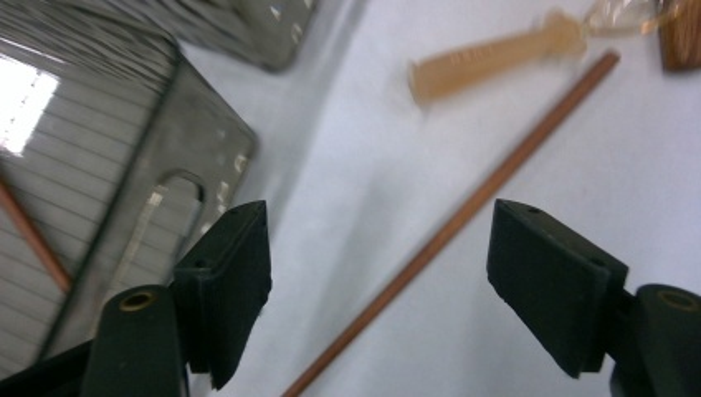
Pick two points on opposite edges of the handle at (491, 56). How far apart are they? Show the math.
Actual size ≈ 8.6 cm
Edge pixels: (410, 82), (579, 28)
Apparent size = √((579 - 410)² + (82 - 28)²) = 177 px
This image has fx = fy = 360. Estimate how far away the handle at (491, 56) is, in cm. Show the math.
Depth = focal length · actual size / apparent size = 360 · 8.6 / 177 = 17.5 cm
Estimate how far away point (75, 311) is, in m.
0.096
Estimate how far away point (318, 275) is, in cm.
16.5
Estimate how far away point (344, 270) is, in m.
0.165
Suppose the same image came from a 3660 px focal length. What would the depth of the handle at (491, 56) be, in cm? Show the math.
Depth = focal length · actual size / apparent size = 3660 · 8.6 / 177 = 177.8 cm
